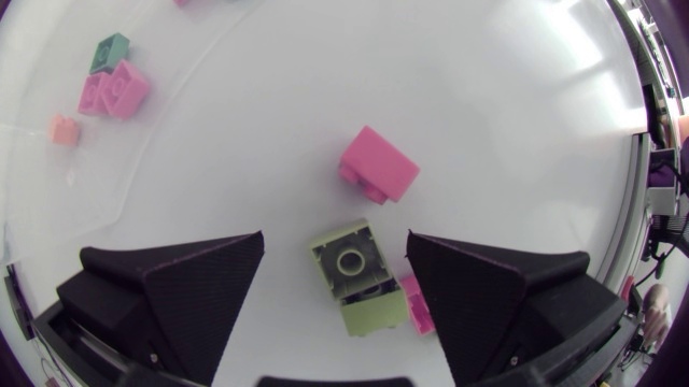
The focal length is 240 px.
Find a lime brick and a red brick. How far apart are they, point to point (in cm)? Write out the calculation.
Lime brick: pixel (353, 273), depth ≈ 11.1 cm
Red brick: pixel (379, 162), depth ≈ 10.3 cm
Offset in the image plane ≈ 5.4 cm
Depth offset = 11.1 - 10.3 = 0.8 cm
Straight-line distance = √(offset in the image plane² + depth offset²) = √(5.4² + 0.8²) = 5.5 cm
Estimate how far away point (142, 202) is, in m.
0.132
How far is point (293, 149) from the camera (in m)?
0.133
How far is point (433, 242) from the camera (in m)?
0.083
